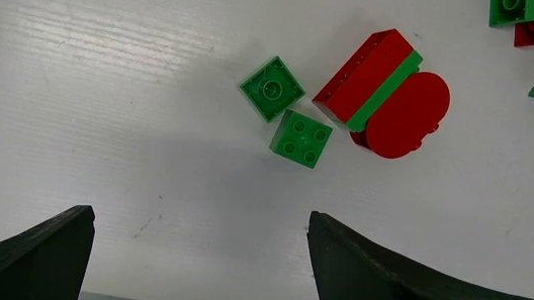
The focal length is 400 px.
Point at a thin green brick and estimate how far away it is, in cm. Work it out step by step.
Pixel: (357, 124)
Endpoints: (351, 130), (420, 55)
Size in pixels = √((420 - 351)² + (130 - 55)²) = 102 px
True size ≈ 6.4 cm
Distance = focal length · true size / size in pixels = 400 · 6.4 / 102 = 25.1 cm
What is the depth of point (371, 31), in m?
0.277
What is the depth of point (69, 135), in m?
0.284
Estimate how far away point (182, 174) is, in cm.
29.5
